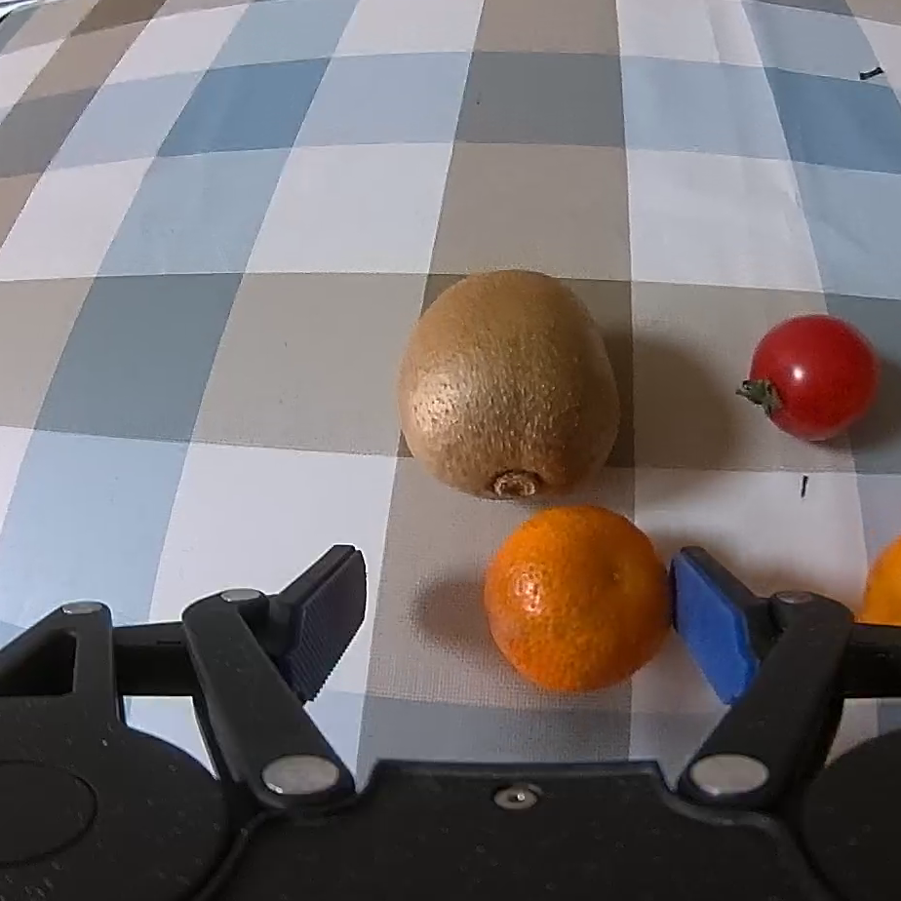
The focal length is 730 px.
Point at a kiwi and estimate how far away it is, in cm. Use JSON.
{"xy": [510, 409], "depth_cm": 15.2}
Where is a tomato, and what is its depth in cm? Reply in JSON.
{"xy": [813, 369], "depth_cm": 17.4}
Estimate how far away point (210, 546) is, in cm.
18.1
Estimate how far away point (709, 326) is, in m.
0.21
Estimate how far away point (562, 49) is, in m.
0.29
